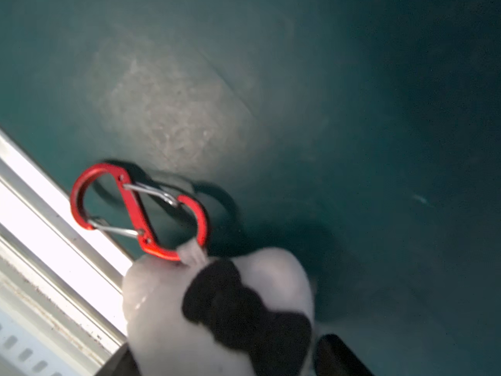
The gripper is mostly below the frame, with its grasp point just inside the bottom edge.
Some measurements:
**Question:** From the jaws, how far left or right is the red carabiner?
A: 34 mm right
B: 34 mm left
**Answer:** B: 34 mm left

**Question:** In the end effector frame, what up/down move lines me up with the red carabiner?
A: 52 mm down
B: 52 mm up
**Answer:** B: 52 mm up

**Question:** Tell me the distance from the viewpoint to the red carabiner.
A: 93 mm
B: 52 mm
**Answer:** A: 93 mm

